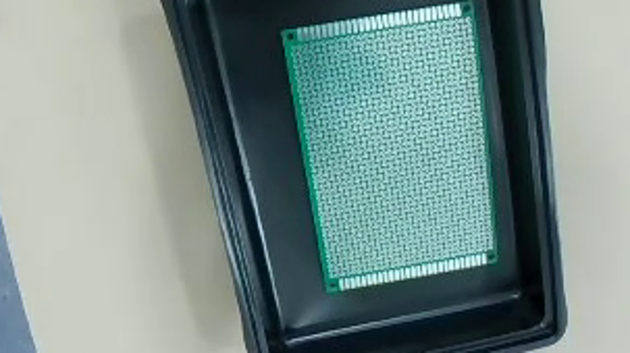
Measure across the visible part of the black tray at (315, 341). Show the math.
True size ≈ 13.3 cm
Edge pixels: (211, 183), (546, 120)
Size in the image = √((546 - 211)² + (183 - 120)²) = 341 px
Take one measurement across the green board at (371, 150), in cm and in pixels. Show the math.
True size ≈ 7.7 cm
Edge pixels: (307, 161), (486, 132)
Size in the image = √((486 - 307)² + (161 - 132)²) = 181 px
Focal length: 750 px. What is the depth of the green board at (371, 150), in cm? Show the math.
Distance from the camera = focal length · true size / size in the image = 750 · 7.7 / 181 = 31.9 cm
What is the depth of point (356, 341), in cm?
33.1
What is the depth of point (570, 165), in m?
0.320
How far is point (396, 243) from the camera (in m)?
0.326
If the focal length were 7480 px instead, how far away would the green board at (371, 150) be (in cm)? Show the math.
Distance from the camera = focal length · true size / size in the image = 7480 · 7.7 / 181 = 318.2 cm
